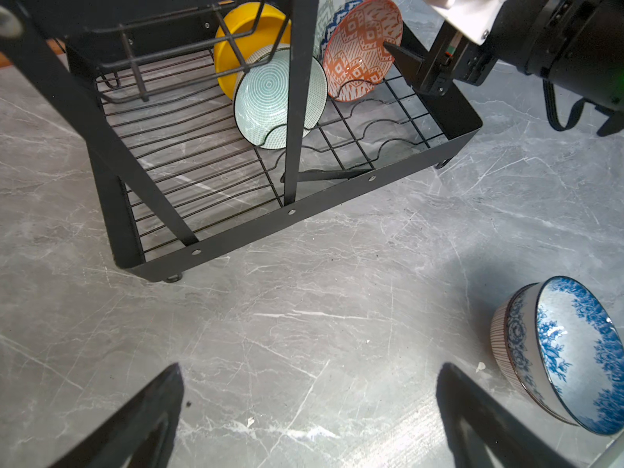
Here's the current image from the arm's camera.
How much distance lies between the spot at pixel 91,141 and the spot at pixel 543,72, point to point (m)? Straight line: 0.284 meters.
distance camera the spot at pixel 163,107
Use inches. Roughly 13.8 inches.
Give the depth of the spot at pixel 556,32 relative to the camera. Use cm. The depth is 16.9 centimeters.
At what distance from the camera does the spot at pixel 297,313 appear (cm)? Its depth is about 28.8 centimeters.
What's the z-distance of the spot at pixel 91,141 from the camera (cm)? Roughly 11.2 centimeters from the viewpoint.
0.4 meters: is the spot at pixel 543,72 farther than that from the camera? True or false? false
